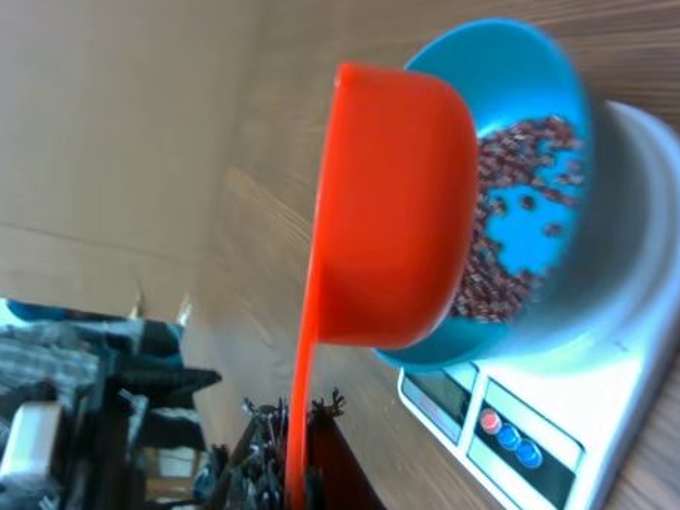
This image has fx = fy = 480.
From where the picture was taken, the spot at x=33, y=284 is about 0.908 meters away.
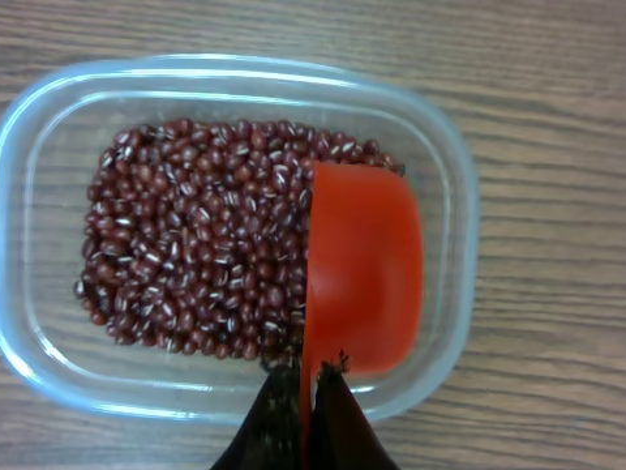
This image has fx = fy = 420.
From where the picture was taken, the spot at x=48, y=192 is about 0.203 meters away.
